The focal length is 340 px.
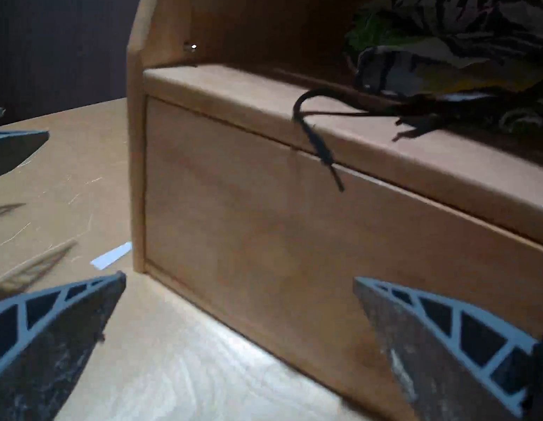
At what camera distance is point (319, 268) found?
19.5 cm

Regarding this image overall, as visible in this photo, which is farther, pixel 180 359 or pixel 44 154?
pixel 44 154

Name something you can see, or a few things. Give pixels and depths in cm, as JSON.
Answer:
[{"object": "pants", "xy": [501, 56], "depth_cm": 22.4}]

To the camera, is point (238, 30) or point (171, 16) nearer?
point (171, 16)

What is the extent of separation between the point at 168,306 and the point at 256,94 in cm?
17.6

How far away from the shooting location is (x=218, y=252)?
23.0 cm

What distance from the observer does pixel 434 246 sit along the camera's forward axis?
15.9 centimetres

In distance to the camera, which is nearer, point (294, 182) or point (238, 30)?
point (294, 182)

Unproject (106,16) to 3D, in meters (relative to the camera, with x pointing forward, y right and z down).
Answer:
(1.245, -0.675, -0.796)

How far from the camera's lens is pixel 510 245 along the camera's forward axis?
0.142 metres

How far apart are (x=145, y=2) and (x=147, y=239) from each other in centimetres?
17.0

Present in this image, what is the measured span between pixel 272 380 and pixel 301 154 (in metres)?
0.156

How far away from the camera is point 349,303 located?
196 millimetres

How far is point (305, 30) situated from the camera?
14.01 inches

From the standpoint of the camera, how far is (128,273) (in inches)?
11.15

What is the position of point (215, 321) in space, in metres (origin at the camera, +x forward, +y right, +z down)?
(0.262, -0.042, 0.085)

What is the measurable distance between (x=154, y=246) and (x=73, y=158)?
25.5 centimetres

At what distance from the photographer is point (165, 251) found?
0.258 metres
